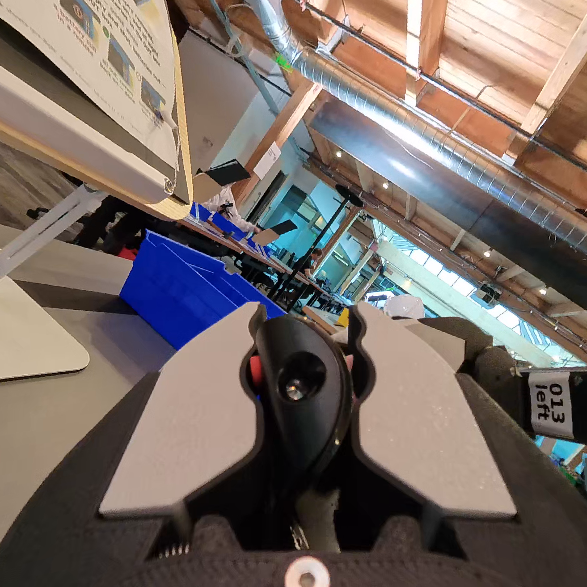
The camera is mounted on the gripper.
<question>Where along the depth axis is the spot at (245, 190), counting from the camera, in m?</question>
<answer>4.820 m</answer>
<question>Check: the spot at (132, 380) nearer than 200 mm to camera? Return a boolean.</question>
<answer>False</answer>
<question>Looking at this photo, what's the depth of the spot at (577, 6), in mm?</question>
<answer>2648 mm</answer>
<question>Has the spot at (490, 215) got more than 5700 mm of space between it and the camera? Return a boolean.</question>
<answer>False</answer>
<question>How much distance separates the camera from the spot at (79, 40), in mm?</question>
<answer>269 mm</answer>
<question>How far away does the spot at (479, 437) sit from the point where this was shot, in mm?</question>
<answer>70 mm</answer>
